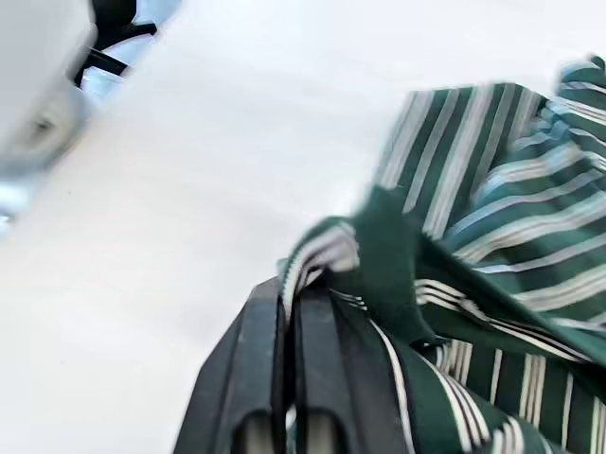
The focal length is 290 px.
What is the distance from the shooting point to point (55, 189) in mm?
187

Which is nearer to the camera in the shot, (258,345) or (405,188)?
(258,345)

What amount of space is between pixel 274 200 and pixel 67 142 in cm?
15.1

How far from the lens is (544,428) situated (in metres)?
0.122

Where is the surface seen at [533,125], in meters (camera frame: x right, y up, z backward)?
(0.154, 0.081, -0.189)

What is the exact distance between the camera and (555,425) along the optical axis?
12.2 centimetres

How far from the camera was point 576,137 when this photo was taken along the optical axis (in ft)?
0.556

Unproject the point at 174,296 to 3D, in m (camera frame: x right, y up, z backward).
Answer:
(-0.071, -0.028, -0.163)

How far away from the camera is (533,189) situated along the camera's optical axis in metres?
0.166

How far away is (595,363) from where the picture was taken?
0.403 ft

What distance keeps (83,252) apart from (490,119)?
273mm

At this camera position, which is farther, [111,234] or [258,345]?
[111,234]

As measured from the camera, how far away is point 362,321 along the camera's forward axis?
0.070 meters

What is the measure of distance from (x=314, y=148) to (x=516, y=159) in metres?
0.126

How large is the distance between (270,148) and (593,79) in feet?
0.766

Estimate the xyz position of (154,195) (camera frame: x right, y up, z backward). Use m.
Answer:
(-0.095, 0.034, -0.188)

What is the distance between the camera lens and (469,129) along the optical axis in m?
0.192

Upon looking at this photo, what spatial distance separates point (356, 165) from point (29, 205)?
0.697 feet

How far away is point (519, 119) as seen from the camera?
192mm

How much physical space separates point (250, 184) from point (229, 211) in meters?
0.023
